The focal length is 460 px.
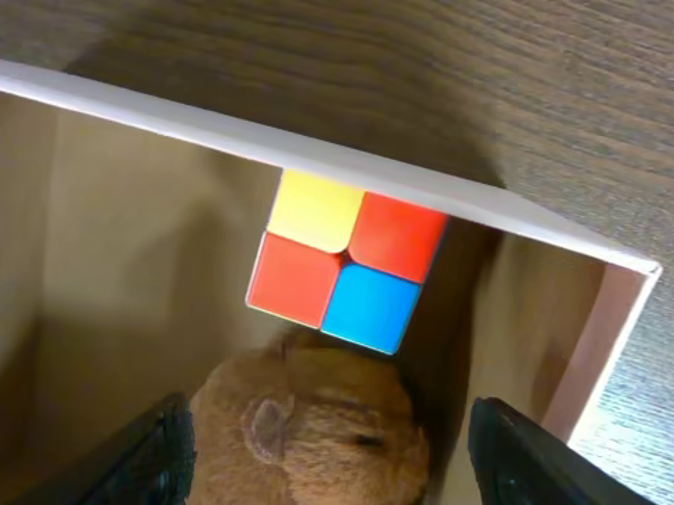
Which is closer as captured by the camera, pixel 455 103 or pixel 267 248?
pixel 267 248

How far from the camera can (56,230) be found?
7.91 inches

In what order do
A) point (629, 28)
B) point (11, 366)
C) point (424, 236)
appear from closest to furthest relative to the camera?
point (424, 236) → point (629, 28) → point (11, 366)

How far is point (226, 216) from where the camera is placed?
0.621ft

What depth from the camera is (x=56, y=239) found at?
0.202 metres

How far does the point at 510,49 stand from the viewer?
6.44 inches

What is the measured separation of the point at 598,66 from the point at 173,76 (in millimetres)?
160

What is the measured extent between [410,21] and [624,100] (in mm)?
83

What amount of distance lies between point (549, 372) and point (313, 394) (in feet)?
0.234

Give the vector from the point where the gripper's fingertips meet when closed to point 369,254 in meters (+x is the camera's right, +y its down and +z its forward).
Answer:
(0.010, -0.034, 0.040)

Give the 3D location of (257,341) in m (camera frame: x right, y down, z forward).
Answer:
(-0.035, 0.039, 0.201)

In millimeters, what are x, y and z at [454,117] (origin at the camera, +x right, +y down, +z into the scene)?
(44, -51, 171)

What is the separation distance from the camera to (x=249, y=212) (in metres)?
0.188

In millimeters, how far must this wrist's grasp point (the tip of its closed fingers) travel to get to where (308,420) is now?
45

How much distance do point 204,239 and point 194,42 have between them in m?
0.078

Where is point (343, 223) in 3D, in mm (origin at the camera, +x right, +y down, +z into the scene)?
(2, -8, 134)

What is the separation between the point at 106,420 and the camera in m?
0.221

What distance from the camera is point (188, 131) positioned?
0.083m

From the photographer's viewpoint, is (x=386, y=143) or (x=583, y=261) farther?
(x=386, y=143)

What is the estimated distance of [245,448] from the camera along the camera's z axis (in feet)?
0.447

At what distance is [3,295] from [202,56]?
12.8cm

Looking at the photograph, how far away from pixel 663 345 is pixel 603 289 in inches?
5.23

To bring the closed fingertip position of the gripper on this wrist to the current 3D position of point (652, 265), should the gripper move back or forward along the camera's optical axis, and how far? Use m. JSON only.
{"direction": "back", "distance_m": 0.018}

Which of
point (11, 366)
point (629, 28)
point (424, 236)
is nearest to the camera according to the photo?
point (424, 236)

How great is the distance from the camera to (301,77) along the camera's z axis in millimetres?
174

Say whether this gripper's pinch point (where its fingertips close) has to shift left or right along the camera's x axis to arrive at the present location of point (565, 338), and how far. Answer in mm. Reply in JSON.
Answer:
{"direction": "right", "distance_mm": 48}

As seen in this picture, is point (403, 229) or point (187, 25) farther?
point (187, 25)
